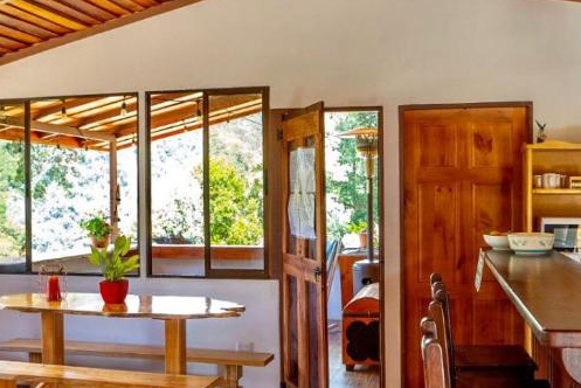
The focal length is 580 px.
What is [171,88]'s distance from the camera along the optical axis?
487 cm

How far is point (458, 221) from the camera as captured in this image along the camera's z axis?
4180mm

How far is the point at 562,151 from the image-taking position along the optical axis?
3918 millimetres

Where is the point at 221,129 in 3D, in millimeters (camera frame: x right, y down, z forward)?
(-531, -516, 4778)

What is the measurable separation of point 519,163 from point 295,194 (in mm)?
1636

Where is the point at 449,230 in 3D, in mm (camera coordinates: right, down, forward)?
(1180, 272, 4202)

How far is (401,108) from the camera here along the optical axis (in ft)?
14.0

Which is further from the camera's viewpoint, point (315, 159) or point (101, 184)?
point (101, 184)

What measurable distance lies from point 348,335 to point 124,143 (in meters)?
2.53

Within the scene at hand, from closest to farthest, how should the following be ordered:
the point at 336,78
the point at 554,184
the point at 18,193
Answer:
the point at 554,184
the point at 336,78
the point at 18,193

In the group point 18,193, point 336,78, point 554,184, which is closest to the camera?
point 554,184

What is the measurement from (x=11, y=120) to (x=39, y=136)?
30 centimetres

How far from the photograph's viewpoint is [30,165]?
17.4 ft

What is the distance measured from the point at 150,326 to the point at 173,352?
1036 mm

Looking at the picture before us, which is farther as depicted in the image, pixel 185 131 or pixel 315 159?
pixel 185 131

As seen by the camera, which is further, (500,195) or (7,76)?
(7,76)

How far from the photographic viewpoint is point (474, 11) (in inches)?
164

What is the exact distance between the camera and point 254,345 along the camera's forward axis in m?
4.62

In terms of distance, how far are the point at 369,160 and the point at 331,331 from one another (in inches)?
83.1

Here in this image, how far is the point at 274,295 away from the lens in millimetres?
4554

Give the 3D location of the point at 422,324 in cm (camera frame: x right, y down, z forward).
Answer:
(35, 34, 149)

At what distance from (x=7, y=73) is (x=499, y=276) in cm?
486

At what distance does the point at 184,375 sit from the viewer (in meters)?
3.76
